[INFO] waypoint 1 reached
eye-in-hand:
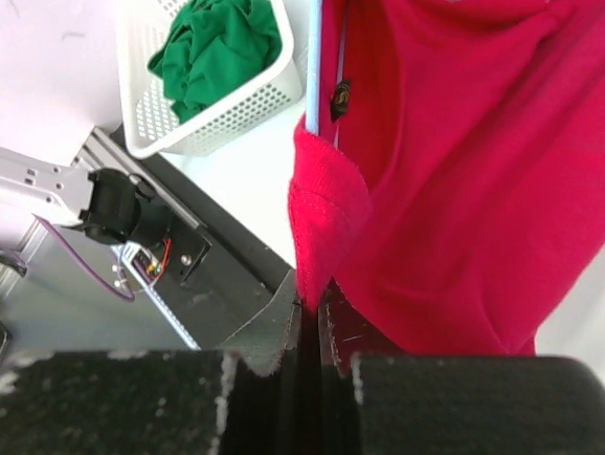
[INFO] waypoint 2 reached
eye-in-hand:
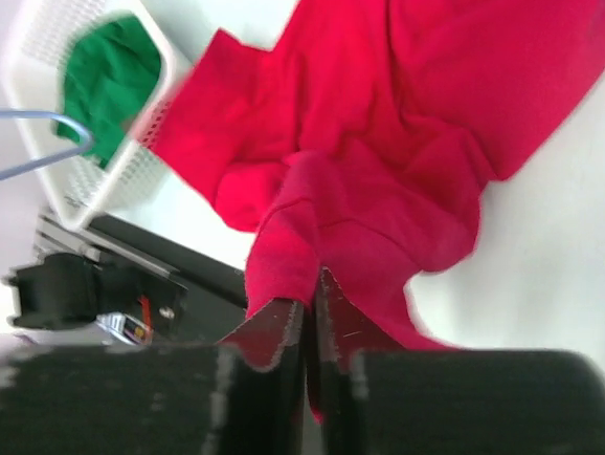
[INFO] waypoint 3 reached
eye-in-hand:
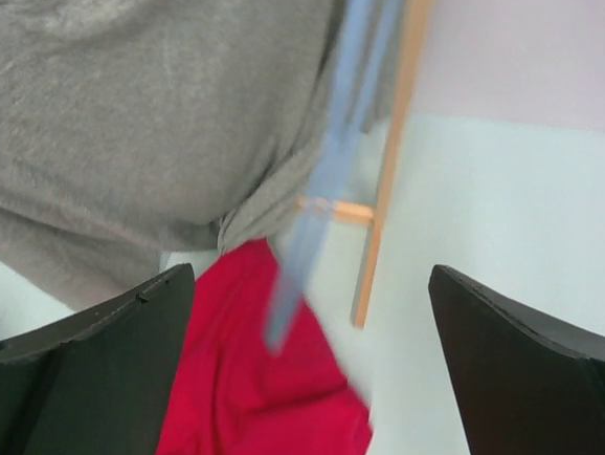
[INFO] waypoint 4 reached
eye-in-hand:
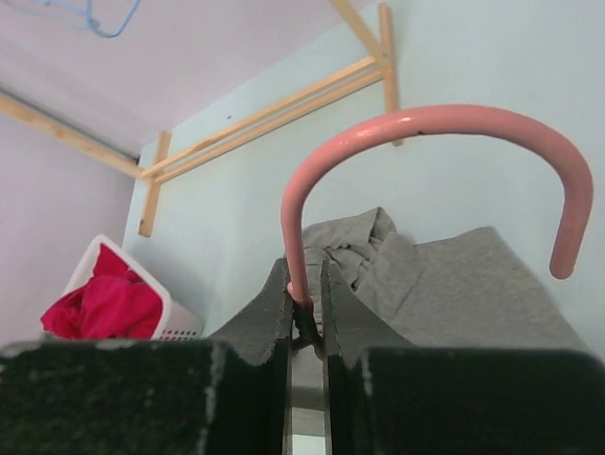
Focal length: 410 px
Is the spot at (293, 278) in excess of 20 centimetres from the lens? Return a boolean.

False

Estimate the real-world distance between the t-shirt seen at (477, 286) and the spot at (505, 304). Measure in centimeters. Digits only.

3.2

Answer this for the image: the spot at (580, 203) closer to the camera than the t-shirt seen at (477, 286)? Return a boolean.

True

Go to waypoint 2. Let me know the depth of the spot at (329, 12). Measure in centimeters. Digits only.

40.1

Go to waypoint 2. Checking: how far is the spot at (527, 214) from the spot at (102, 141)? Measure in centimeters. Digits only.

48.4

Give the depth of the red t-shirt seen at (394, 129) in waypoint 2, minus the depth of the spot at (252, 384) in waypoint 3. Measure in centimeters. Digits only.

-8.3

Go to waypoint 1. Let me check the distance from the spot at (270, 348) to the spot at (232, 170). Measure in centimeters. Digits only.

53.7

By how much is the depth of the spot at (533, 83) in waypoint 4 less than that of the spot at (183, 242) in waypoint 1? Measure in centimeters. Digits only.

12.2

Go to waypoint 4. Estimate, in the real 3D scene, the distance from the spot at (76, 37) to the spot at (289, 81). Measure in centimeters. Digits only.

40.7

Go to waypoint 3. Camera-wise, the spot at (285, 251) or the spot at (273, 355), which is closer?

spot at (273, 355)

